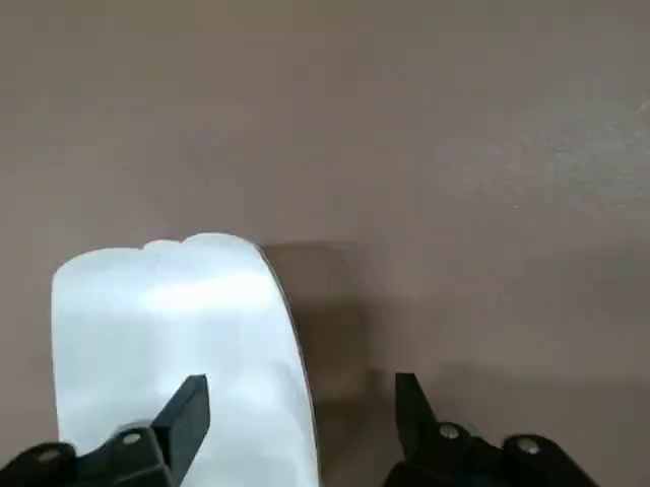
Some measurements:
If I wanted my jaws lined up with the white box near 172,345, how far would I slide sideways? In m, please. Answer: Left 0.058 m.
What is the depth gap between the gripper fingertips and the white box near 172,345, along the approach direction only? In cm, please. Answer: 1.5 cm.
